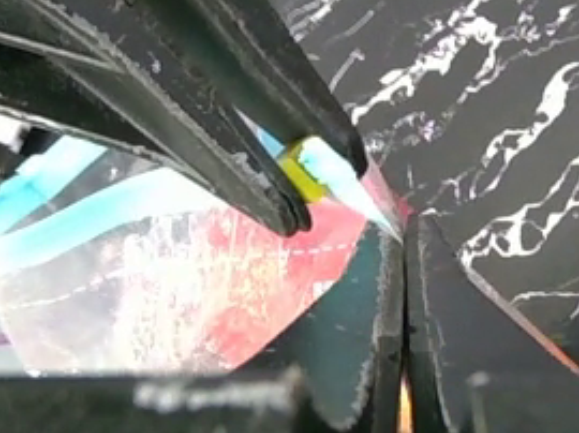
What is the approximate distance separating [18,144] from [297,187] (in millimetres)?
378

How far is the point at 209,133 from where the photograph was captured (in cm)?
13.3

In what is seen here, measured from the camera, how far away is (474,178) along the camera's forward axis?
1.436ft

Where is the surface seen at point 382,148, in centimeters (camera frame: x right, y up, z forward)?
(5.6, 4.0, 50.0)

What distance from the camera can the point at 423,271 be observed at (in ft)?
0.360

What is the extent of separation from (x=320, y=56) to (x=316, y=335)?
509 mm

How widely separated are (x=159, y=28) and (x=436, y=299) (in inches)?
2.47

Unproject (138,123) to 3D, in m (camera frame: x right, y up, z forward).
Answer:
(-0.024, 0.015, 0.141)

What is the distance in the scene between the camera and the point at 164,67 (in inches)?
5.10

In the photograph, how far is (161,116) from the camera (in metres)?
0.136

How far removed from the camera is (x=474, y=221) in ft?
1.396

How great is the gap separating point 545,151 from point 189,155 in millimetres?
308

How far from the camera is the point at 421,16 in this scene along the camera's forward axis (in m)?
0.526

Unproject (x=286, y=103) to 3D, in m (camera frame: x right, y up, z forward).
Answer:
(0.000, 0.018, 0.137)

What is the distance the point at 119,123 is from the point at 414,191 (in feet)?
1.076

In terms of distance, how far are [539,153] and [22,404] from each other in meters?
0.403

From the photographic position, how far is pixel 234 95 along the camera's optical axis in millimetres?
142

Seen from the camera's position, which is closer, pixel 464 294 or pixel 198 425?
pixel 198 425

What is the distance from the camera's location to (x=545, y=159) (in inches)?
16.11
